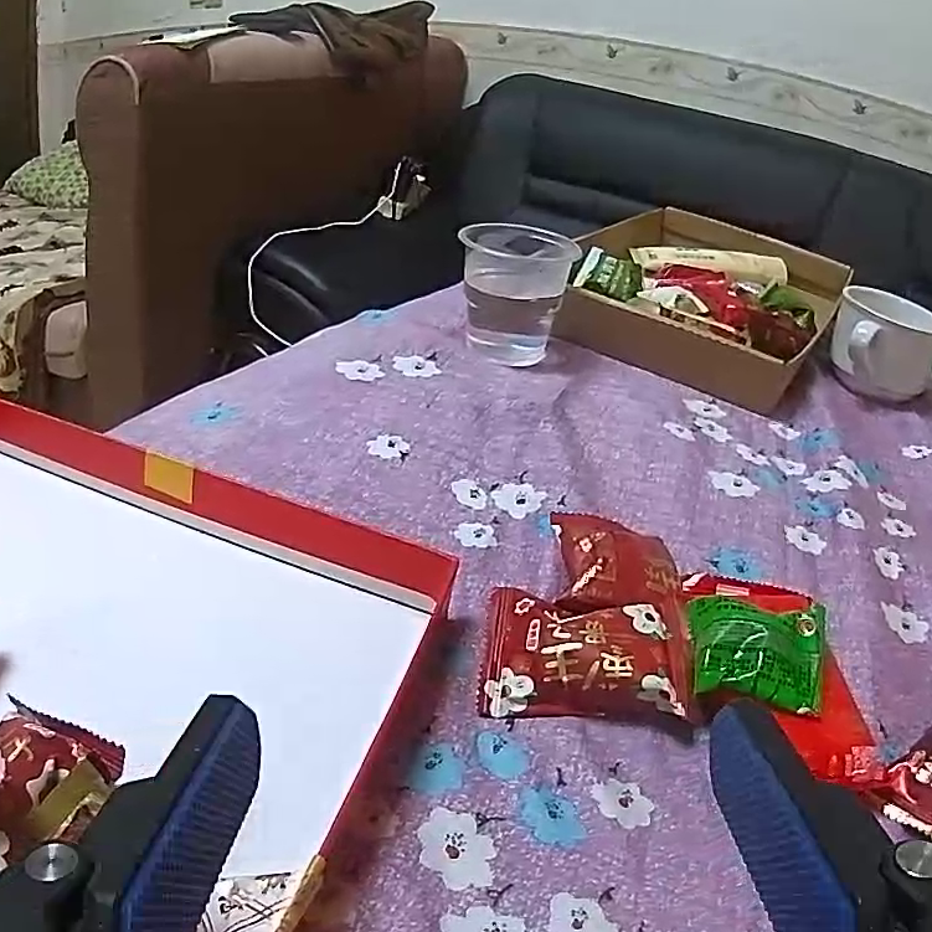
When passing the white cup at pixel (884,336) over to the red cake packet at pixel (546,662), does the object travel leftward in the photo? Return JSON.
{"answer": "yes"}
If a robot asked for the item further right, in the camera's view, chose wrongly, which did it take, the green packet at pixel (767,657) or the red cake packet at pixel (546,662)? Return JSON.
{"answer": "the red cake packet"}
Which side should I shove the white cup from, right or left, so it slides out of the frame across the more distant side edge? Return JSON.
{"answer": "right"}
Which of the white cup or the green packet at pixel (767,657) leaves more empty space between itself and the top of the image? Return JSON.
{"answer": "the green packet"}
